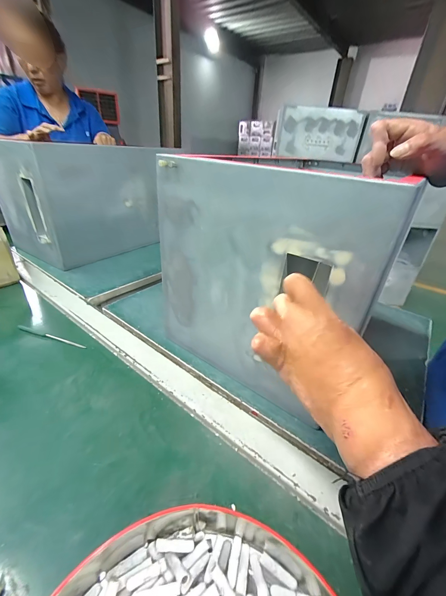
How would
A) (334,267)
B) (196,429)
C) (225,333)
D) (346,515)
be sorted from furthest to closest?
(225,333)
(196,429)
(334,267)
(346,515)

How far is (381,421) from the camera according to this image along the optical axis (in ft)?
0.564

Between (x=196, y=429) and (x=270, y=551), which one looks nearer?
(x=270, y=551)

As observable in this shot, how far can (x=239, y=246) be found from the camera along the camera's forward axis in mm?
323

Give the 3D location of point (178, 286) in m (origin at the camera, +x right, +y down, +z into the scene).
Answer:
(-0.071, -0.018, 0.422)

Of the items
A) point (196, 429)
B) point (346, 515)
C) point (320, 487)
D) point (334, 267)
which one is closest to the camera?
point (346, 515)

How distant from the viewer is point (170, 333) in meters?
0.492

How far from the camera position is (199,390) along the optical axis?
39.6 cm

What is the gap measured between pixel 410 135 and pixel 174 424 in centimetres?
45.1

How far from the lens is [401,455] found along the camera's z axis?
15.8cm

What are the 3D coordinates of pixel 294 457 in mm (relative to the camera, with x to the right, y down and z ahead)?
(88, 196, 320)

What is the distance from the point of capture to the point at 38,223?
2.292 feet

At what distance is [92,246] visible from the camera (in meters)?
0.857

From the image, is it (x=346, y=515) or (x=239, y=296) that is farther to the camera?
(x=239, y=296)

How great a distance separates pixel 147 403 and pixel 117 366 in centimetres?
9.5

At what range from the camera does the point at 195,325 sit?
0.439 metres

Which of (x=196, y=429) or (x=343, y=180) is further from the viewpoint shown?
(x=196, y=429)

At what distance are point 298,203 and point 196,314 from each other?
23.4cm

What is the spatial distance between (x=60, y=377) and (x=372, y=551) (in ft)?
1.415

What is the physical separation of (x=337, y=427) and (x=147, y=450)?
24.8 cm

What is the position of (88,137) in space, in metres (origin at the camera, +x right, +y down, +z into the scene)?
(-0.571, -0.679, 1.106)

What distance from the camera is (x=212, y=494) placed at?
29.2cm

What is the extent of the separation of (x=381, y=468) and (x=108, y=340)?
45.1 cm
